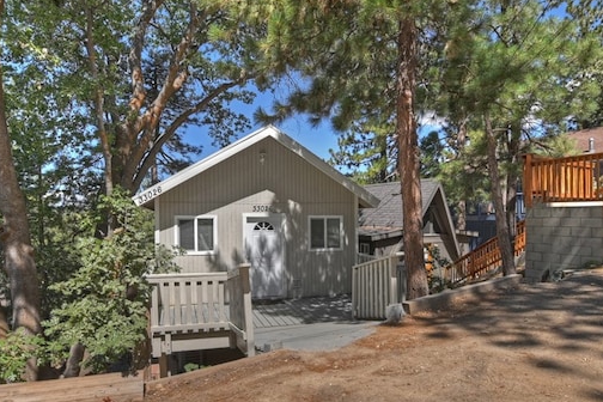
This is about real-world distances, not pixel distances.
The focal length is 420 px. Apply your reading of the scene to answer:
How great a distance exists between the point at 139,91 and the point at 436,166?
1013cm

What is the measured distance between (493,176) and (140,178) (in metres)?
10.3

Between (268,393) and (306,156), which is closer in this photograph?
(268,393)

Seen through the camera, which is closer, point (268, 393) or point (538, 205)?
point (268, 393)

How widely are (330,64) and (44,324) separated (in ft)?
20.1

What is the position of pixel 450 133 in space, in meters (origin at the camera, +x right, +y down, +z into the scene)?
(5.63, -2.56, 16.03)

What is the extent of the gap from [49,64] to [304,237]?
21.9 feet

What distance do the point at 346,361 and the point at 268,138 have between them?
705 cm

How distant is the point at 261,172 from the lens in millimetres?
10451

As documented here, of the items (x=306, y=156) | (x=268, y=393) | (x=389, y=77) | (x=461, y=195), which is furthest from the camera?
(x=461, y=195)

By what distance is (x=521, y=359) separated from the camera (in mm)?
3832

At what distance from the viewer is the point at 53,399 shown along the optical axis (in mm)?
3485

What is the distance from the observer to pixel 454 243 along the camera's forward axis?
15863mm

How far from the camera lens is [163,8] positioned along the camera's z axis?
1297cm

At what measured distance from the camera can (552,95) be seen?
8.26 metres

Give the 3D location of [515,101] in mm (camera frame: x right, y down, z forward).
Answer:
(3931, -1840, 7818)

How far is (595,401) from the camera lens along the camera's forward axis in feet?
9.80

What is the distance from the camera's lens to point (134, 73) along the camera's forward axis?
39.8 ft

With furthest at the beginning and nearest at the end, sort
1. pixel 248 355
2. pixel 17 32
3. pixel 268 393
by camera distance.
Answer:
pixel 17 32
pixel 248 355
pixel 268 393

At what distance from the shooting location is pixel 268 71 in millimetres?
7176

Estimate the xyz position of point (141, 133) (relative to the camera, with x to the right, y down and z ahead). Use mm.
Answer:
(-4798, -2030, 12554)

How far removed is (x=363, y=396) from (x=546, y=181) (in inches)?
309
